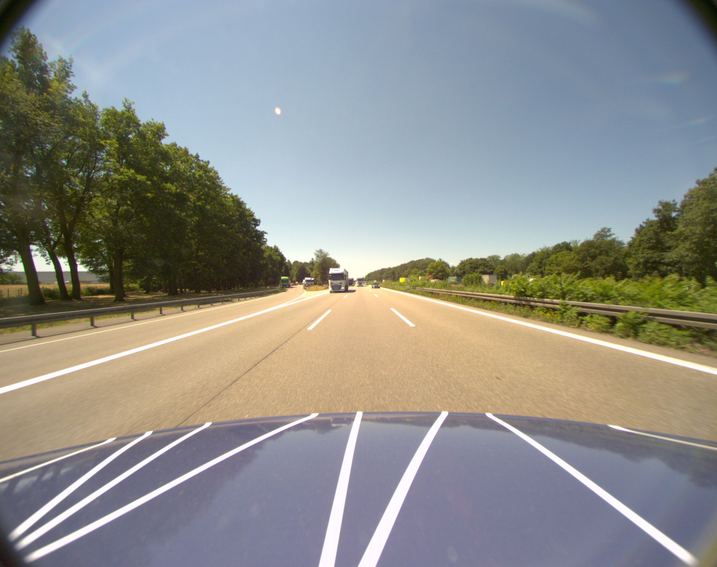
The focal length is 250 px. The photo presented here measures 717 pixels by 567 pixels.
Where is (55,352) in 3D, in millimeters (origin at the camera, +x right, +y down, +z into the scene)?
(-8514, 1843, 7032)

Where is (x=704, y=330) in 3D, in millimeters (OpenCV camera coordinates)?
(6902, 878, 5036)

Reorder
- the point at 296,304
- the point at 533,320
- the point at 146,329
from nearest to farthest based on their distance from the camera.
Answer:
the point at 533,320, the point at 146,329, the point at 296,304

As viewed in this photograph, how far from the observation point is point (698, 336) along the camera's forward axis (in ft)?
20.0

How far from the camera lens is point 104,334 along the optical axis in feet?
32.0

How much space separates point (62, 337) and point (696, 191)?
68702 mm

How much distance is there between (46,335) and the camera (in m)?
9.84

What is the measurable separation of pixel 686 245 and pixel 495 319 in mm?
49514

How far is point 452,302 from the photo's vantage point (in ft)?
58.6

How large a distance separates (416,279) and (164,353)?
33.9 m

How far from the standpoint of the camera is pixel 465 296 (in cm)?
1661

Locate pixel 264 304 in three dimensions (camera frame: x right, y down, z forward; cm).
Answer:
(-815, 154, 2155)

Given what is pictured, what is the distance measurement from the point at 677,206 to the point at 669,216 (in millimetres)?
2993

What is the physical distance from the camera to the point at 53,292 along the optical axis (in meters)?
33.8

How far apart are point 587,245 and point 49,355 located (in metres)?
95.0

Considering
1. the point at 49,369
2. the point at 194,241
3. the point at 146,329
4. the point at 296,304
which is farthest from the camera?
the point at 194,241

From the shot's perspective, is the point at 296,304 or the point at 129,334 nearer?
the point at 129,334

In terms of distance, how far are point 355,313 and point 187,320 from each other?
28.5ft

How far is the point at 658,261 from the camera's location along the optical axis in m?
45.8

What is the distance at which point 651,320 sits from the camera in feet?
19.7

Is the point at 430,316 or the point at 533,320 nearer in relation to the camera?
the point at 533,320

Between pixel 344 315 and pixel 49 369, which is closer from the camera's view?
pixel 49 369

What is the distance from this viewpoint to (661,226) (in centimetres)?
4603
